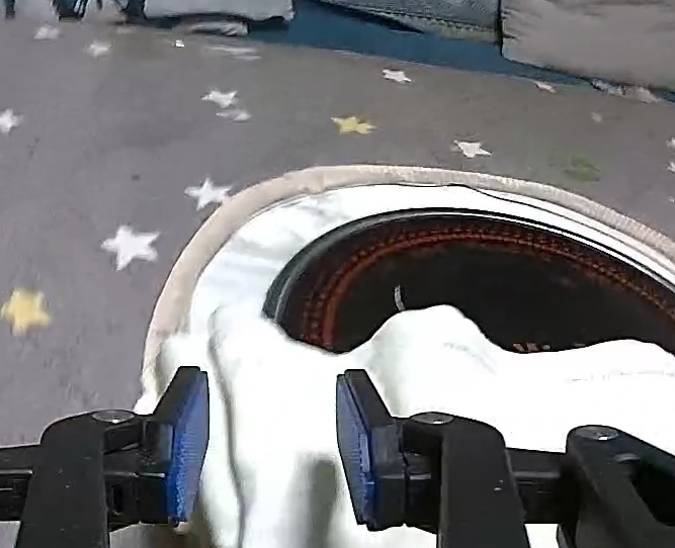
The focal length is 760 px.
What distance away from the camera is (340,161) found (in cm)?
41.9

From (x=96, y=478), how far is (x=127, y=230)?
25.3 cm

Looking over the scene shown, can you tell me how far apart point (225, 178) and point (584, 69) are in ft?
5.164

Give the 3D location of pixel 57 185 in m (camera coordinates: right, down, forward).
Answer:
(-0.135, -0.041, 0.345)

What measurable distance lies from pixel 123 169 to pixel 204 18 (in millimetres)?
1187

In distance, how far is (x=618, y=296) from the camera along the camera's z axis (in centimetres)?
36.6

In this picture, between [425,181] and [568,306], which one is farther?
[425,181]

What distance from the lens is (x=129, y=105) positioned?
42.8cm

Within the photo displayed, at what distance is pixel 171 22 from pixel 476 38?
80.7 cm

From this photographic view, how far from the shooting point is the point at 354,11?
69.79 inches

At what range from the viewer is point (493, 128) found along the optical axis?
1.627ft

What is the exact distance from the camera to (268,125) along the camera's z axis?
44.0 cm

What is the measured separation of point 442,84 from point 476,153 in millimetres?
113

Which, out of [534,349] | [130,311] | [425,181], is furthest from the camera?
[425,181]

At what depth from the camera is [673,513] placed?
0.089m

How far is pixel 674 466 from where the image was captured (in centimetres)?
9.4

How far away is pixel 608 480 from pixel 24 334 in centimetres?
22.7

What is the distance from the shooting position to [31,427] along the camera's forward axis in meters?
0.228

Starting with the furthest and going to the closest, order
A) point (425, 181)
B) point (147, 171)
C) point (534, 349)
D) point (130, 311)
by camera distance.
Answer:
point (425, 181) > point (147, 171) > point (534, 349) > point (130, 311)

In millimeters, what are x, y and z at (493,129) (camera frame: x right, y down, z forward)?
(106, -96, 496)

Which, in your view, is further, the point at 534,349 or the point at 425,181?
the point at 425,181

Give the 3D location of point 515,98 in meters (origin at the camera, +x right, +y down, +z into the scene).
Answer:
(0.137, -0.131, 0.554)

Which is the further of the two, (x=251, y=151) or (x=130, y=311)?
(x=251, y=151)
